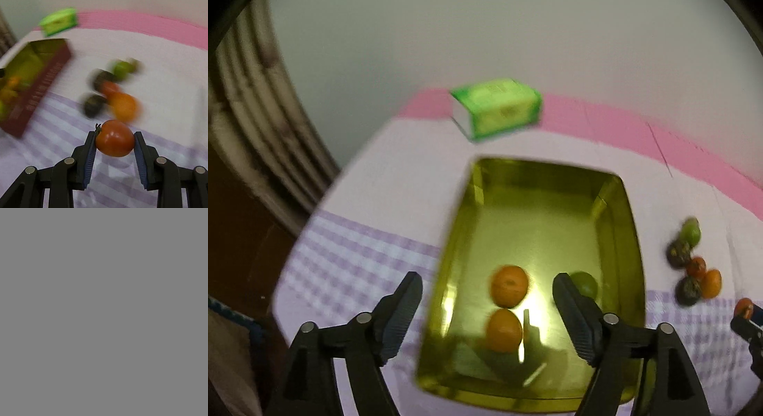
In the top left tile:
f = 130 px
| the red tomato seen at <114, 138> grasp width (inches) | 1.2 |
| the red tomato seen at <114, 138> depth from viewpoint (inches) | 3.9 |
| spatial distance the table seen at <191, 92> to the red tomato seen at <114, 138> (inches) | 6.9 |
